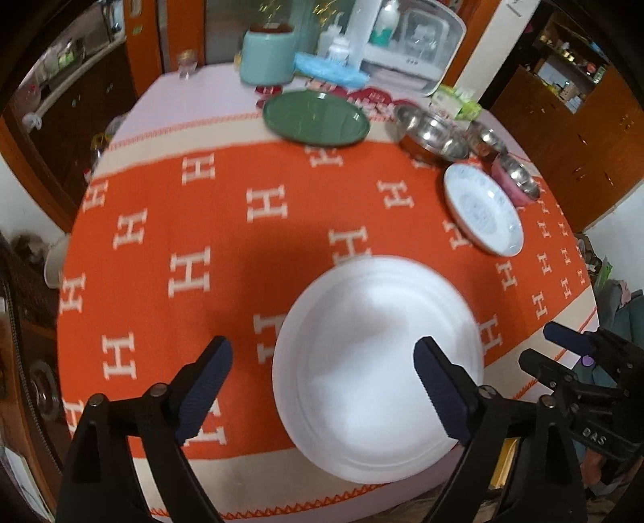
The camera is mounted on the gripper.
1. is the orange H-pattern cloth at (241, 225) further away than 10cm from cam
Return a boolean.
True
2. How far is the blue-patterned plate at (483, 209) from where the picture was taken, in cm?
34.9cm.
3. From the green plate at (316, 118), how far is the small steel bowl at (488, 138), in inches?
16.1in.
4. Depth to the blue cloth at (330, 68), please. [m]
0.407m.
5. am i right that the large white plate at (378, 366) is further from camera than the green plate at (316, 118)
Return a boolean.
False
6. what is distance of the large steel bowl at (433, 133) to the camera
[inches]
15.0in.
